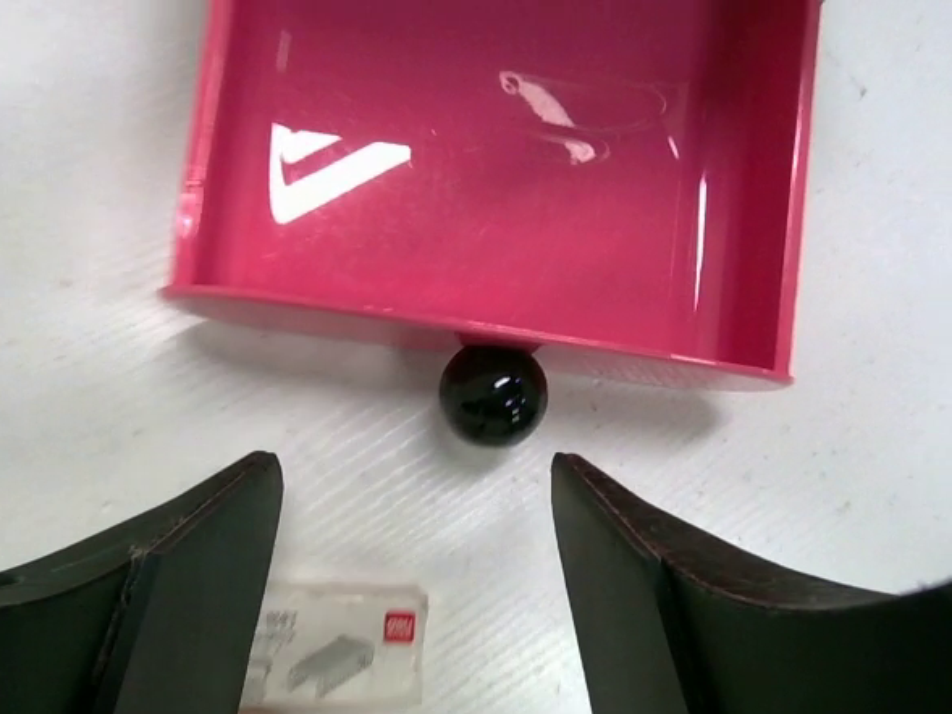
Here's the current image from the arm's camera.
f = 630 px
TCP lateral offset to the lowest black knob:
2.0 cm right
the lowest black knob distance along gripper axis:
2.3 cm
